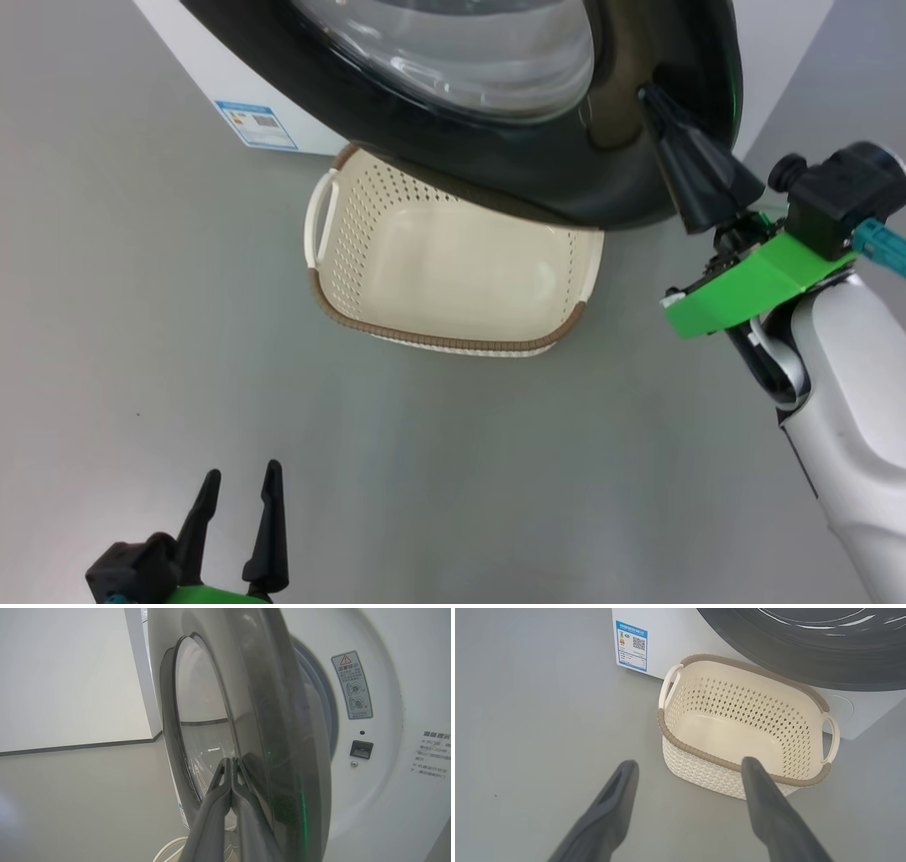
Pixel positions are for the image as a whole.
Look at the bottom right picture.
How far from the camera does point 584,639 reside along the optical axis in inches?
24.08

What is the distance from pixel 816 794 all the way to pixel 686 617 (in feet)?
1.309

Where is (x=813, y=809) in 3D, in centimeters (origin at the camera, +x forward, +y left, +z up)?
(45.9, -23.9, -13.5)

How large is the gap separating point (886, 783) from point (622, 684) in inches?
23.32

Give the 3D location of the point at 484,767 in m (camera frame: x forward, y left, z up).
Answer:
(0.423, 0.309, -0.051)

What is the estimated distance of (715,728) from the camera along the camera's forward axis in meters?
0.534

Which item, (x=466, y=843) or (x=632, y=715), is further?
(x=632, y=715)

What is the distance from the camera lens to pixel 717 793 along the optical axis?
45.2 centimetres

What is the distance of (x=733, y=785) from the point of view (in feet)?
1.245

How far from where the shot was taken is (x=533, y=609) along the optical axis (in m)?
0.641

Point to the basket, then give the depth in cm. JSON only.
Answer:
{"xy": [697, 764], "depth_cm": 36.4}

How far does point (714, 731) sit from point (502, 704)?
403mm

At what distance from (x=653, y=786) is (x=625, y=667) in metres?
0.272

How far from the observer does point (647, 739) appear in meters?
0.493

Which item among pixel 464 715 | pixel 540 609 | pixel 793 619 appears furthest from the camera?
pixel 540 609

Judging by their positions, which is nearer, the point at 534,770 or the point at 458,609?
the point at 534,770

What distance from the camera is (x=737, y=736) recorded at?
0.531m

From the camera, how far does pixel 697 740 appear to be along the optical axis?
20.13 inches
